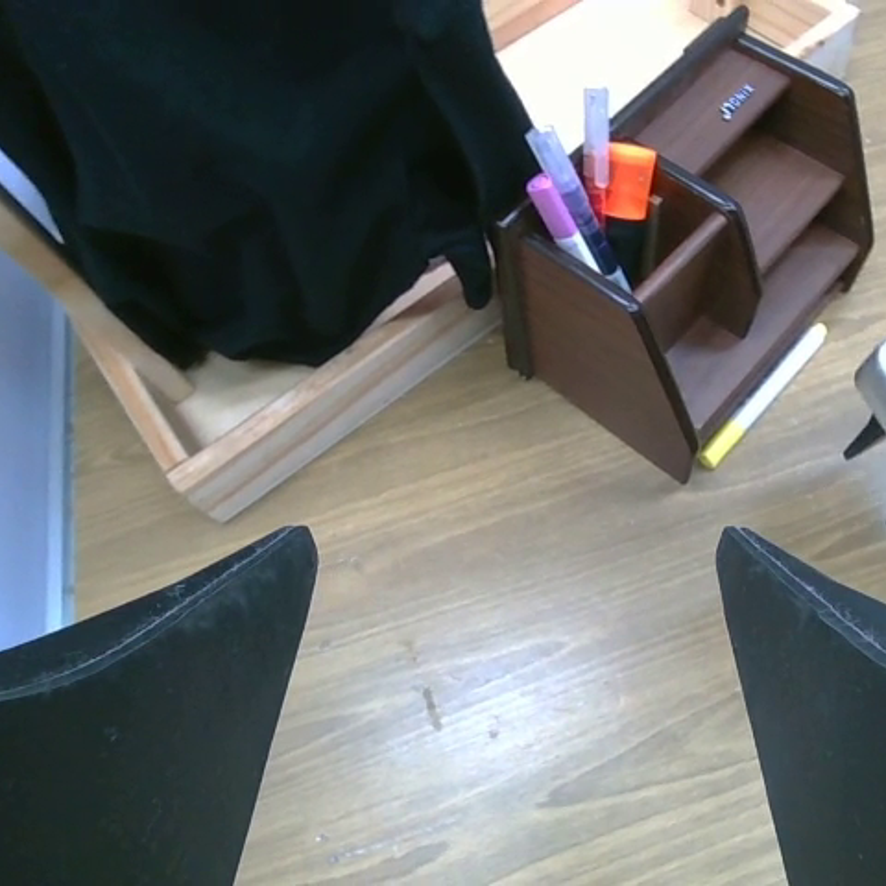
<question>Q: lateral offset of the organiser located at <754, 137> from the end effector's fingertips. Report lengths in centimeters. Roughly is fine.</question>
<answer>13 to the right</answer>
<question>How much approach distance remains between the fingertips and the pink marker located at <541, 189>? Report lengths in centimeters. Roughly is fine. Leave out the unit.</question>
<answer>22</answer>
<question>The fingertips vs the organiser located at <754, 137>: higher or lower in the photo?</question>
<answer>lower</answer>
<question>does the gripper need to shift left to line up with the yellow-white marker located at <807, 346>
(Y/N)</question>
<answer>N</answer>
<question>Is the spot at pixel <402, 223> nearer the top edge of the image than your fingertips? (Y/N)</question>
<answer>Y</answer>
